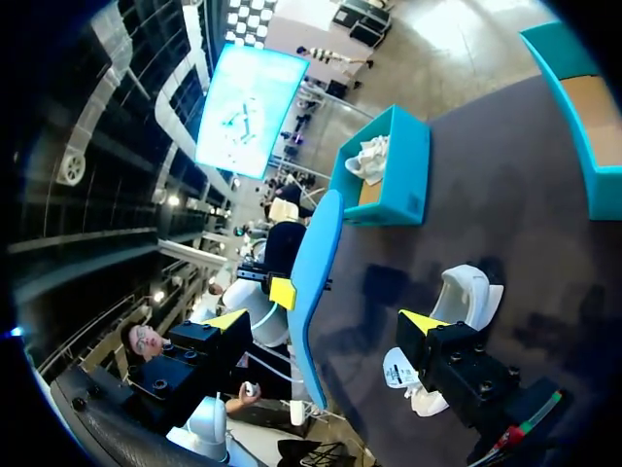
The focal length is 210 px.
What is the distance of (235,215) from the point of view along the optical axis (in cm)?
648.2

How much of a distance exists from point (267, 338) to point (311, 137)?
21.376 feet

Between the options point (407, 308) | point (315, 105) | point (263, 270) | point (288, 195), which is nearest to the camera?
point (263, 270)

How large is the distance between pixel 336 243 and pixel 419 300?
35.6 centimetres

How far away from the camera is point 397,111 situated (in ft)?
1.450

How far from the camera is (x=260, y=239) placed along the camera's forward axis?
3.359 metres

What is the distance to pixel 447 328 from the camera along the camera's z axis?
0.076 m

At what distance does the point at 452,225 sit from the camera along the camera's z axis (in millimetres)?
379

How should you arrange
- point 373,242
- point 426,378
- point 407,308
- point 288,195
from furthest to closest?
1. point 288,195
2. point 373,242
3. point 407,308
4. point 426,378

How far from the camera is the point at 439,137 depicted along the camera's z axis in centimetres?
44.9

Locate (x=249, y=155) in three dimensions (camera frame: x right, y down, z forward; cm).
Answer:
(-59.7, -66.5, 144.7)

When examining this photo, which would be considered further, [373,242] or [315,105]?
[315,105]

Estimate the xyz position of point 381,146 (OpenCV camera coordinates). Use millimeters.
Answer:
(169, -277, 551)

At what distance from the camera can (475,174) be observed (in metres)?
0.334

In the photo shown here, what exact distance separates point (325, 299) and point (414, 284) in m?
0.523

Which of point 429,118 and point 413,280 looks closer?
point 413,280

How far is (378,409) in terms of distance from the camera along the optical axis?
0.388 metres

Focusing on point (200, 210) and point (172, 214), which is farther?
point (200, 210)

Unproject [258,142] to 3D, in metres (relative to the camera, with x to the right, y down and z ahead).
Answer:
(-0.512, -0.742, 1.388)

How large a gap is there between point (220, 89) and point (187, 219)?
607.0cm

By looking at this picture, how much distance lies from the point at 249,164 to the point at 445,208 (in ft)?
4.945

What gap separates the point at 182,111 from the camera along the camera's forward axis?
3658 millimetres

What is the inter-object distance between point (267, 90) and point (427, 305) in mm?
1521
